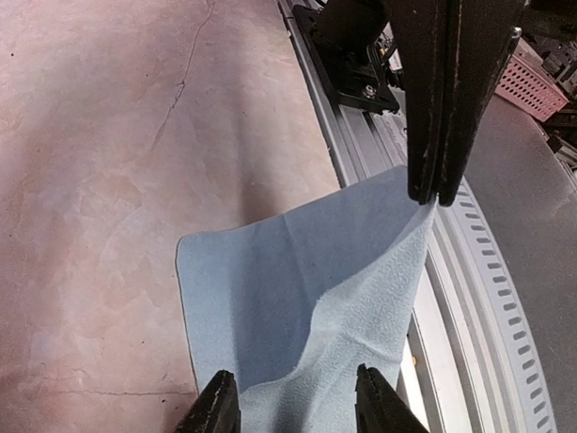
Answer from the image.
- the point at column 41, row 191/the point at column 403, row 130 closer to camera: The point at column 41, row 191
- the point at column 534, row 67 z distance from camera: 44.4 cm
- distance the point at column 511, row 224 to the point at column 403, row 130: 13.0 cm
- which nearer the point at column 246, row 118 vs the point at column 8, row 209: The point at column 8, row 209
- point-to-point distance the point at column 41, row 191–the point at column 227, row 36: 21.1 cm
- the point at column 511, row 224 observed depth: 24.9 cm
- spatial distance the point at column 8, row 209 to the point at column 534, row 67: 71.5 cm
